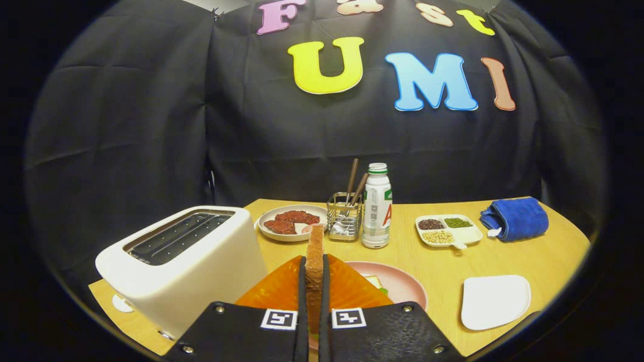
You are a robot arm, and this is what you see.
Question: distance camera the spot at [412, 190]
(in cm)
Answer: Depth: 71.7 centimetres.

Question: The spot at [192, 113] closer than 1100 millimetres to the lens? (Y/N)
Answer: Y

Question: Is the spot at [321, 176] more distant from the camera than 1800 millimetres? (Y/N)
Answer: N

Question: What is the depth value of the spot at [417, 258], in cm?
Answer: Looks like 35.4 centimetres.

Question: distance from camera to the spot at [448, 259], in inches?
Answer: 12.8 inches or so.

